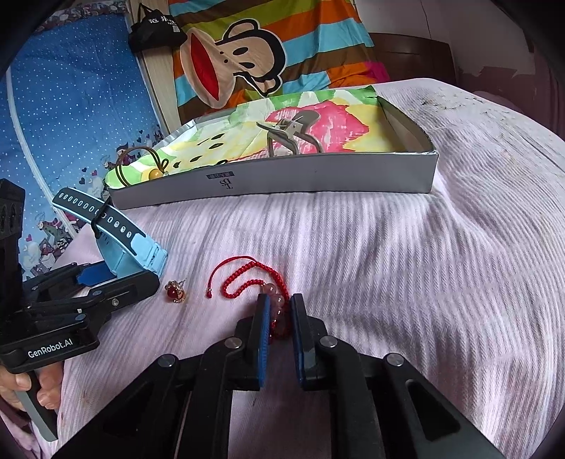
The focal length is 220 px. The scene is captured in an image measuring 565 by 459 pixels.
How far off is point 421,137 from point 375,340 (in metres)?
0.171

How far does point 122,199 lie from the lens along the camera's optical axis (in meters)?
0.201

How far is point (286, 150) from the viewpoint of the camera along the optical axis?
0.698 ft

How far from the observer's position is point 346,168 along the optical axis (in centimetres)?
13.3

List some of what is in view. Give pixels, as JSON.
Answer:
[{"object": "red cord bracelet", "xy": [247, 279]}]

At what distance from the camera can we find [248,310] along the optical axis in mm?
107

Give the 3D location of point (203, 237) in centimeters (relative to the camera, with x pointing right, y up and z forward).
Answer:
(-5.2, 0.6, 14.5)

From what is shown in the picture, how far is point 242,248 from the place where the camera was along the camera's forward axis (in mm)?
130

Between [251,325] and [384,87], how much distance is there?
1.553ft

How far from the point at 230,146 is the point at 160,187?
0.412 feet

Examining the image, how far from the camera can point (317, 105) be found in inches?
11.21

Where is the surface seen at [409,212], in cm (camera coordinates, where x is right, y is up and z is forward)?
(8.0, 2.0, 11.4)

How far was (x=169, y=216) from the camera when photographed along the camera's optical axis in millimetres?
178

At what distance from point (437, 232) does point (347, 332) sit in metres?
0.074

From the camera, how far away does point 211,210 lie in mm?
164

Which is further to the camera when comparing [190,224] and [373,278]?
[190,224]

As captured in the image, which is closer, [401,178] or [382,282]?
[382,282]

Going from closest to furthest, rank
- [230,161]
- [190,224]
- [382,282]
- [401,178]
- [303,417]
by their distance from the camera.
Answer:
1. [303,417]
2. [382,282]
3. [401,178]
4. [190,224]
5. [230,161]
